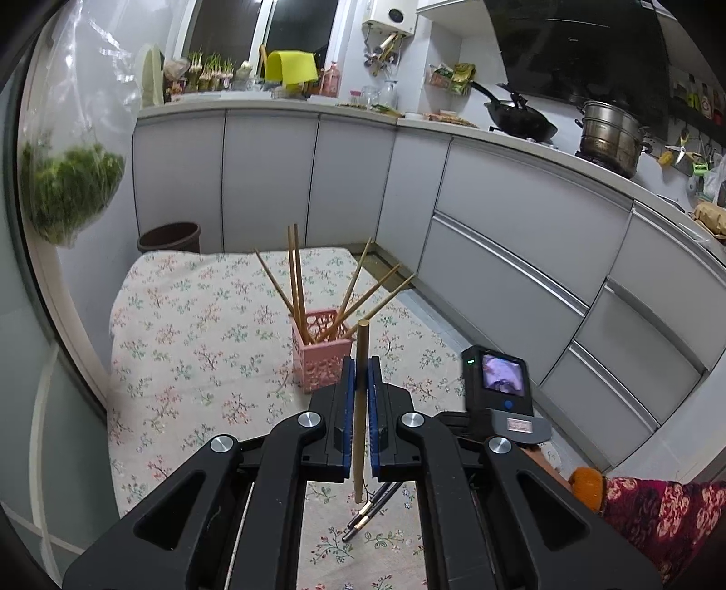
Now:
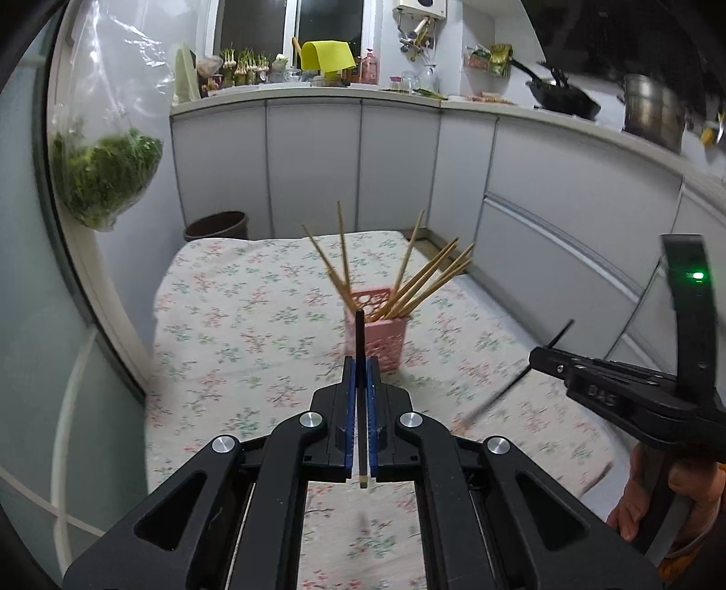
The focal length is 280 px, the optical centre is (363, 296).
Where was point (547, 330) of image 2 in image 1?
[493, 343]
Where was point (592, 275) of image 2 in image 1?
[538, 291]
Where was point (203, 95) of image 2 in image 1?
[166, 100]
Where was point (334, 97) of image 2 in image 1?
[293, 110]
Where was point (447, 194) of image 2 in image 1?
[396, 211]
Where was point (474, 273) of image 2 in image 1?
[421, 288]
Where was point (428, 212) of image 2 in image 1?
[377, 228]
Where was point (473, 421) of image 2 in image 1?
hidden
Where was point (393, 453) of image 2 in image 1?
on the gripper
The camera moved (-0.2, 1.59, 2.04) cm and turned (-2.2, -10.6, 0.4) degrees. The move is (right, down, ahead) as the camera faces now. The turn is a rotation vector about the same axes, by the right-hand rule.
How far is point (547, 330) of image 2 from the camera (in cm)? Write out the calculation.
Match in image 1: (493, 343)
Lens distortion: too large to triangulate
Estimated depth ~ 81.3 cm
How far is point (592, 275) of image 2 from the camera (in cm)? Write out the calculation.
Match in image 1: (538, 291)
Lens distortion: too large to triangulate
Estimated depth ~ 60.9 cm
